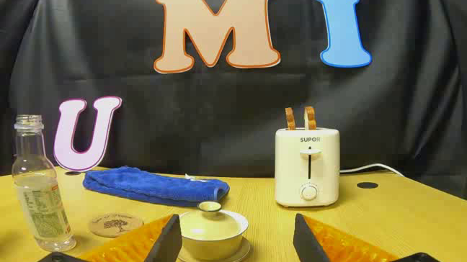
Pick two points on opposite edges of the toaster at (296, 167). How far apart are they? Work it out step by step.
Physical size ~ 13.2 cm
Opposite edges: (274, 167), (339, 167)
Size in pixels = 339 - 274 = 65 px
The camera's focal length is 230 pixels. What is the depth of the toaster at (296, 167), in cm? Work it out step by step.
Distance = focal length * physical size / size in pixels = 230 * 13.2 / 65 = 46.7 cm
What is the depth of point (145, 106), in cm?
73.3
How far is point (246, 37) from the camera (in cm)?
66.6
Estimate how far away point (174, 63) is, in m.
0.67
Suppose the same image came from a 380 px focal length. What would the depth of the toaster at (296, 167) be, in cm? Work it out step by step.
Distance = focal length * physical size / size in pixels = 380 * 13.2 / 65 = 77.2 cm
